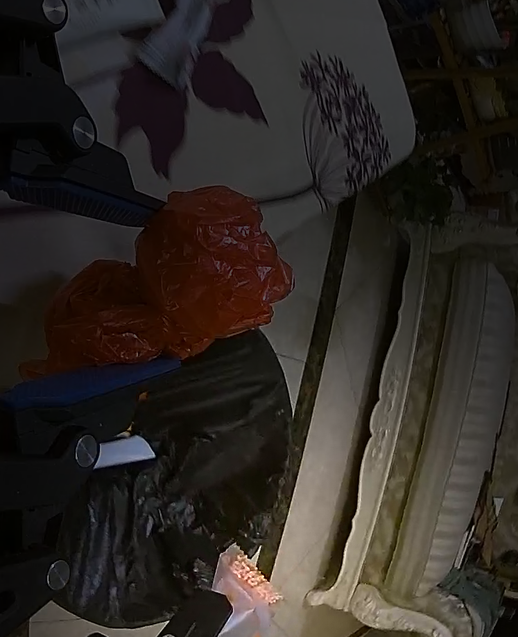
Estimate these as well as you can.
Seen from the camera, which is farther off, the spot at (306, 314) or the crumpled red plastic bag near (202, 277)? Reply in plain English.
The spot at (306, 314), it's more distant.
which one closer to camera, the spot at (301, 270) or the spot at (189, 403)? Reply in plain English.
the spot at (189, 403)
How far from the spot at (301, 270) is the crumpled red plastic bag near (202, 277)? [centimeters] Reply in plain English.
Straight line: 118.1 centimetres.
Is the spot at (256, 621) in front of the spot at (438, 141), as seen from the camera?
yes
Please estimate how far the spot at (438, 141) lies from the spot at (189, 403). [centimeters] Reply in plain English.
Best guess: 116.6 centimetres.
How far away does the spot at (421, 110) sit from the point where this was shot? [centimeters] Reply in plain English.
About 118.0 centimetres.
